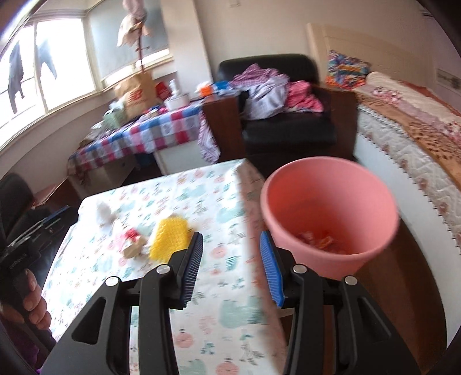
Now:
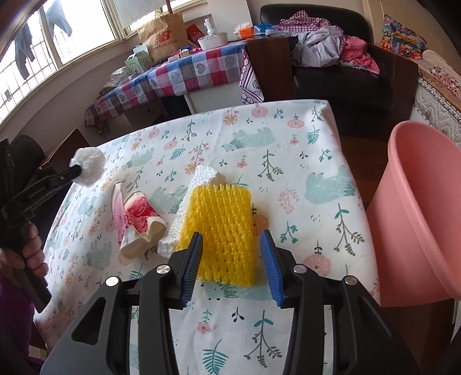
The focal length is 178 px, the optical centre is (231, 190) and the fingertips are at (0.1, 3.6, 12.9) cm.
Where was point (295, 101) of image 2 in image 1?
[221, 164]
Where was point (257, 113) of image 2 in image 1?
[197, 175]
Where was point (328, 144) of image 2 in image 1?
[235, 190]
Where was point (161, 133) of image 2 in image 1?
[139, 190]
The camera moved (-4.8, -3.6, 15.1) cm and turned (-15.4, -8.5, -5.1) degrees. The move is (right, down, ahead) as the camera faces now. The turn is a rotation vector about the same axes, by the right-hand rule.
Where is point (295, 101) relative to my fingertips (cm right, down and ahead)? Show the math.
In image 1: (221, 164)
Lens distortion: too large to triangulate
Estimated depth ≈ 23.0 cm
Right of the camera ≈ 9.7 cm
Down from the camera ≈ -13.2 cm
Offset = (right, down, depth) − fingertips = (9.7, -13.2, 23.0) − (0.1, 3.6, 12.9) = (9.6, -16.8, 10.1) cm
Between the fingers? no
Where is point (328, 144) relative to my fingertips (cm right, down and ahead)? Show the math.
In image 1: (235, 190)
Lens distortion: too large to triangulate
Estimated depth ≈ 17.1 cm
Right of the camera ≈ 10.7 cm
Down from the camera ≈ -5.0 cm
Offset = (right, down, depth) − fingertips = (10.7, -5.0, 17.1) − (0.1, 3.6, 12.9) = (10.6, -8.6, 4.2) cm
Between the fingers? no
